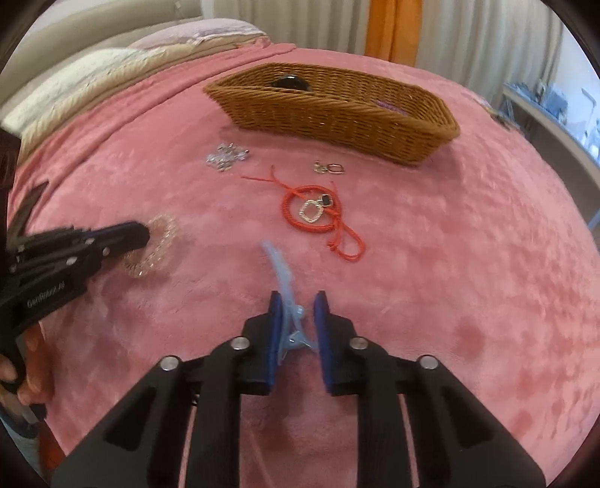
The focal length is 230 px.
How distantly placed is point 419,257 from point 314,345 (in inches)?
3.72

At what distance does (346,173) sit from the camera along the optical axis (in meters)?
0.199

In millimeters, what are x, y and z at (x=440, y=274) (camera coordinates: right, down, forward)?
(98, 21, 137)

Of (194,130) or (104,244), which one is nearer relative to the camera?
(104,244)

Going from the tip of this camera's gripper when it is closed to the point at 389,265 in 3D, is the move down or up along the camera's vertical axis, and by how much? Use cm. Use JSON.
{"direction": "up", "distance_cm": 2.2}

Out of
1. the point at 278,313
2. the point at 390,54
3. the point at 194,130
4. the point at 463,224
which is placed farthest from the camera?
the point at 390,54

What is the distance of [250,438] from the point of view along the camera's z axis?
0.262 ft

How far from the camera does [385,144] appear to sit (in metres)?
0.202

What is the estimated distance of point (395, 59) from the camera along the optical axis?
4.227ft

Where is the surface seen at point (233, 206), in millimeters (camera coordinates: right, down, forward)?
(-50, -29, 171)

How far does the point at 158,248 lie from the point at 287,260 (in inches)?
3.59

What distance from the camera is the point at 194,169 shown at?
20.3cm

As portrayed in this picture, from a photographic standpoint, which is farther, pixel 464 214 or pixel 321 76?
pixel 321 76

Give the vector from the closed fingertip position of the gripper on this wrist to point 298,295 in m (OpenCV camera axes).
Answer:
(-0.001, -0.007, 0.000)

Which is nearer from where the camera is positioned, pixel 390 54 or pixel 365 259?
pixel 365 259

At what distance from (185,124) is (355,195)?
26.9 cm

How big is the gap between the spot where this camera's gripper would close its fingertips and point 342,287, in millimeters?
27

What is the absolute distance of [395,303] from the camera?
0.415ft

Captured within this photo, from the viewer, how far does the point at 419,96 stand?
0.259 m

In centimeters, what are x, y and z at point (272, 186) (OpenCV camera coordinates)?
(-2.2, -4.7, 18.6)

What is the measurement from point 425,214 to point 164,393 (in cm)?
20.4

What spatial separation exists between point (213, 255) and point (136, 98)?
0.584m

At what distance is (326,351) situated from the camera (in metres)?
0.080

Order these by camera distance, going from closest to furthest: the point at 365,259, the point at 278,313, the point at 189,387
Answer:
the point at 189,387, the point at 278,313, the point at 365,259

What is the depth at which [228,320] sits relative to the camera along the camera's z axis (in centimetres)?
11.9

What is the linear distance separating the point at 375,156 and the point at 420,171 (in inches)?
2.00

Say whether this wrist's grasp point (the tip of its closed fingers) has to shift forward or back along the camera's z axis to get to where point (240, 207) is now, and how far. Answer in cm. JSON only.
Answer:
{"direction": "forward", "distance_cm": 4.2}
